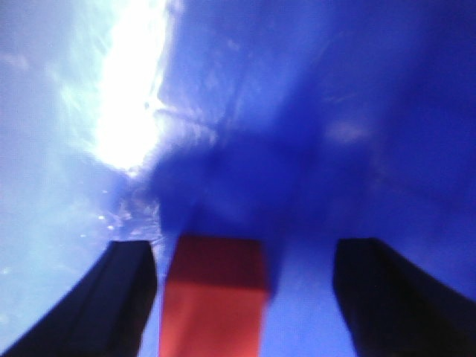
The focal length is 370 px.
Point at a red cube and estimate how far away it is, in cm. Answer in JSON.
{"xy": [214, 294], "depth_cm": 11.6}
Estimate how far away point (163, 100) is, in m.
0.146
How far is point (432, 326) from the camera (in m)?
0.067
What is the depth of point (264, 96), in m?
0.148
